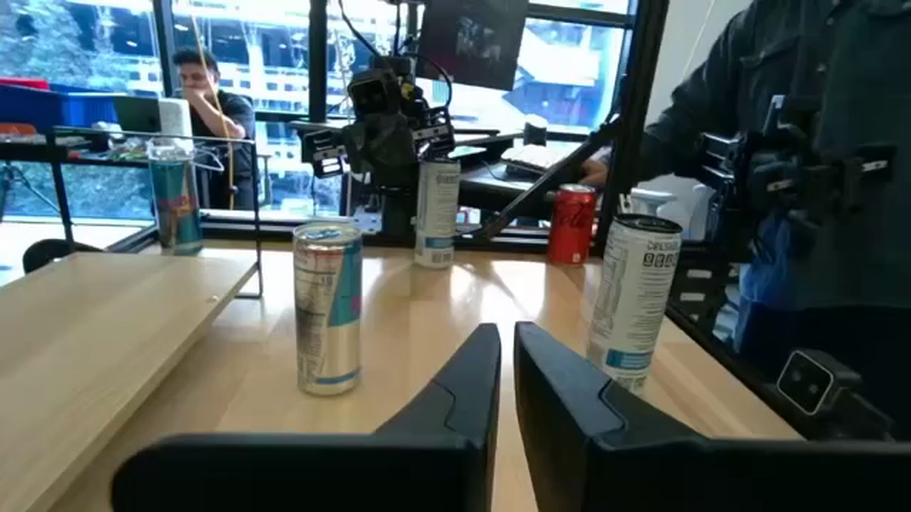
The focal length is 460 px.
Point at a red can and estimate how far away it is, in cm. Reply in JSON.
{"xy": [577, 198], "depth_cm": 69.8}
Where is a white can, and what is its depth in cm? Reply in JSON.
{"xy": [441, 172], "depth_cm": 63.2}
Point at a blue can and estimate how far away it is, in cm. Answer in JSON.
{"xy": [172, 171], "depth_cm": 60.3}
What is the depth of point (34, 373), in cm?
30.4
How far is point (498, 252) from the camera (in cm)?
77.3
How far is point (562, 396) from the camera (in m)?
0.069
